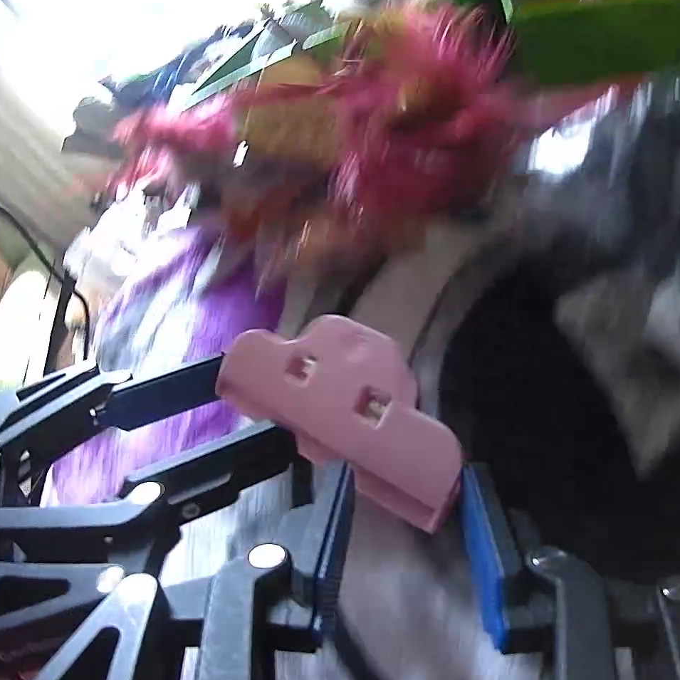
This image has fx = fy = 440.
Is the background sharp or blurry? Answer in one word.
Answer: Blurry
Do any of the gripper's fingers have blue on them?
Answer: Yes, they do.
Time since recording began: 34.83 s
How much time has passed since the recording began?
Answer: 34.83 seconds have passed since the recording began.
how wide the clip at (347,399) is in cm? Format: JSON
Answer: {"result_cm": 4.5}
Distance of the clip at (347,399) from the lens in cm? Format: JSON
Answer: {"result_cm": 13.0}
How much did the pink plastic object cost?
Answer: The photo can't tell me what the pink plastic object cost.
